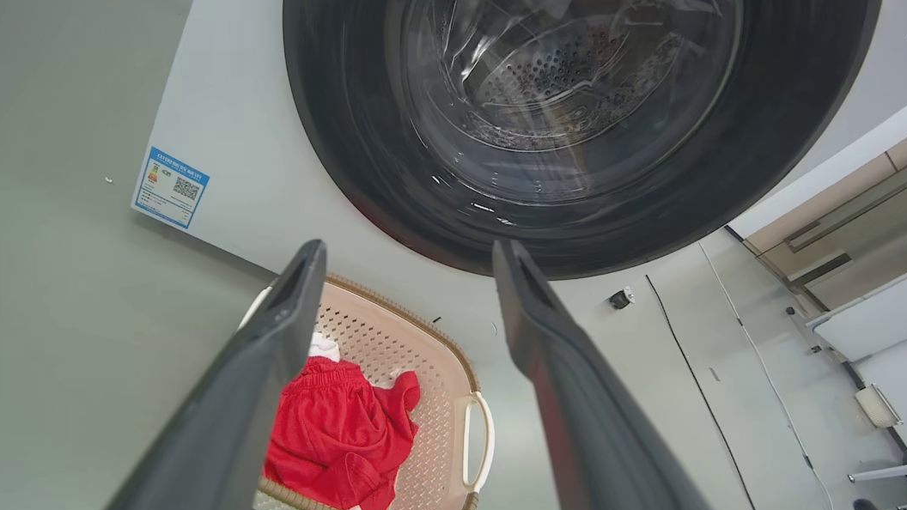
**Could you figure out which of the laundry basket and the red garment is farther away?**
The laundry basket.

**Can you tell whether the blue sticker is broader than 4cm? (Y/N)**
Y.

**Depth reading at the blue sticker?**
50.1cm.

